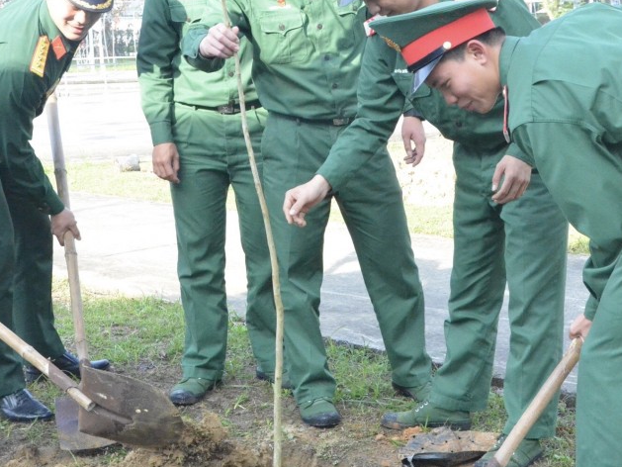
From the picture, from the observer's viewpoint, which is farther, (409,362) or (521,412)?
(409,362)

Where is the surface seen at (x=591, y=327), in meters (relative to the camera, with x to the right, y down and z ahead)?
(0.80, 0.27, 2.94)

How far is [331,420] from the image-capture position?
13.9ft

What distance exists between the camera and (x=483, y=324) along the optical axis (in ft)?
13.3

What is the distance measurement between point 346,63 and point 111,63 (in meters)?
30.2

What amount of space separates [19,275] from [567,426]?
103 inches

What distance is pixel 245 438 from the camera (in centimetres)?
418

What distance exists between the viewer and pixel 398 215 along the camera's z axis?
4.36 metres

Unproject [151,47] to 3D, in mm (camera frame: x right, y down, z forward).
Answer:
(-744, -867, 4657)

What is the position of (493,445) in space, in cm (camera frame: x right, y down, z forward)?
(68, 79, 382)

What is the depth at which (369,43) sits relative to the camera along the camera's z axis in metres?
3.88

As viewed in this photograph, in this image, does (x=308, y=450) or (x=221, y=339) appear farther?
(x=221, y=339)

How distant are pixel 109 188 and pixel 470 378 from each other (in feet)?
24.6

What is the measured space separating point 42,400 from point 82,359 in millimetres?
706

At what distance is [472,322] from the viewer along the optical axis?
13.3 ft

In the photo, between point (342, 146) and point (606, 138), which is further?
point (342, 146)

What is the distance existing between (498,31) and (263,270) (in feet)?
6.63

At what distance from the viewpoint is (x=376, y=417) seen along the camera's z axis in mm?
4371

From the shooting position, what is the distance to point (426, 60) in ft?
9.80

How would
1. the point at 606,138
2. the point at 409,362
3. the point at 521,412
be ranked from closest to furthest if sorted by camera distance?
the point at 606,138, the point at 521,412, the point at 409,362

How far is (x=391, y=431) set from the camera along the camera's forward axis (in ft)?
13.8

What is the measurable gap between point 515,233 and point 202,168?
159 centimetres

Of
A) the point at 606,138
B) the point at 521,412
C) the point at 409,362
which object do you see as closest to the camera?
the point at 606,138
